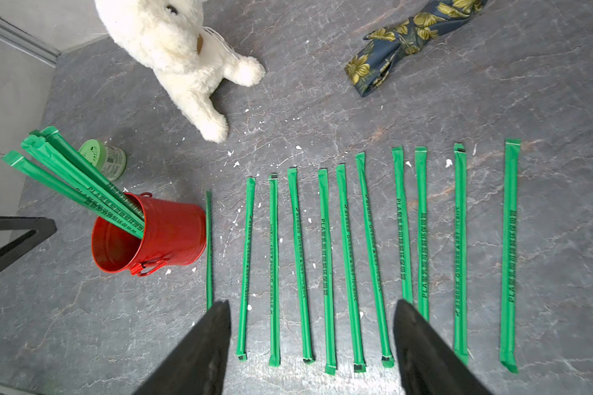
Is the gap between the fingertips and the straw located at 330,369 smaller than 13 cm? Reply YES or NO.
NO
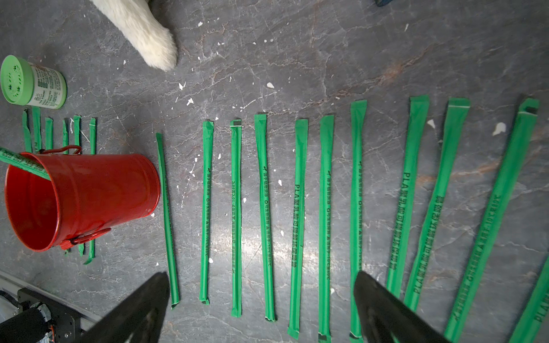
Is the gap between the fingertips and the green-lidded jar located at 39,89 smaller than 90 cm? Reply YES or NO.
YES
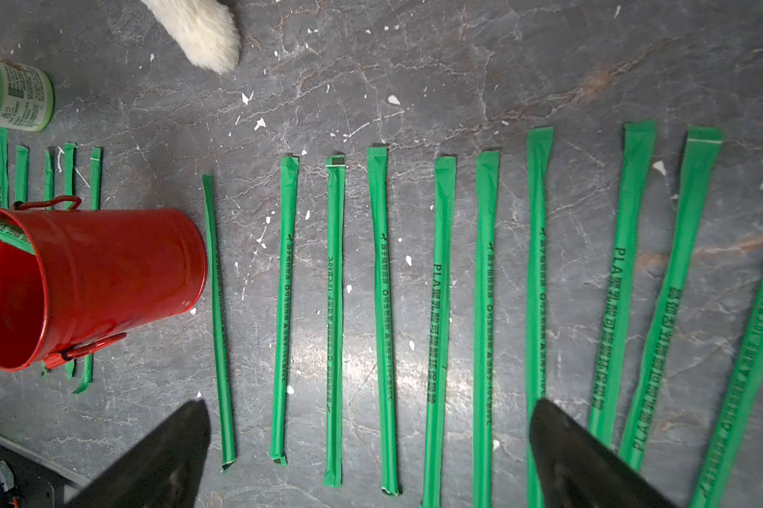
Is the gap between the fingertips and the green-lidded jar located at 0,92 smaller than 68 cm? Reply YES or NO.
YES
